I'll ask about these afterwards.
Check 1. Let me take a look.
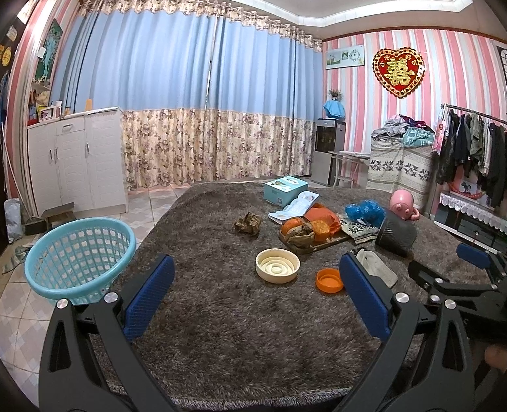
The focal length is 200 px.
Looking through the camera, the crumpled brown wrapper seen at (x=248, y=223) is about 35 centimetres away.
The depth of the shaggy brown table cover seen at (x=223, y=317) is 19 centimetres.
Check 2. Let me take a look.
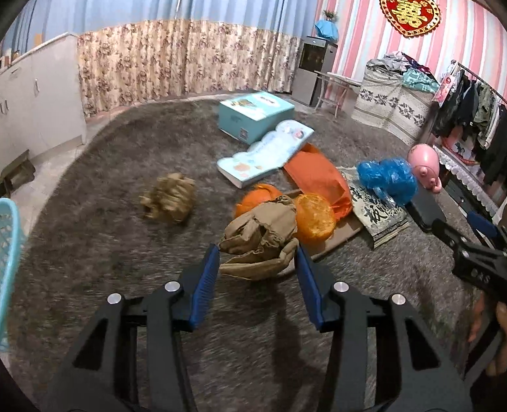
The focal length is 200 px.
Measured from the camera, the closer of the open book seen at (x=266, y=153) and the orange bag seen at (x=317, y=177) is the orange bag.
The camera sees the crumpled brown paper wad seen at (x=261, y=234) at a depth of 11 centimetres.
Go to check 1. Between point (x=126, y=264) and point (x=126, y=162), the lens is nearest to point (x=126, y=264).
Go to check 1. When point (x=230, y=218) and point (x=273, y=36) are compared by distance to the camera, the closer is point (x=230, y=218).
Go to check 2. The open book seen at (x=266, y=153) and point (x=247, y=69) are 255 centimetres apart.
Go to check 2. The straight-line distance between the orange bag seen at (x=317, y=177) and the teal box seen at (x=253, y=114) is 12 centimetres.
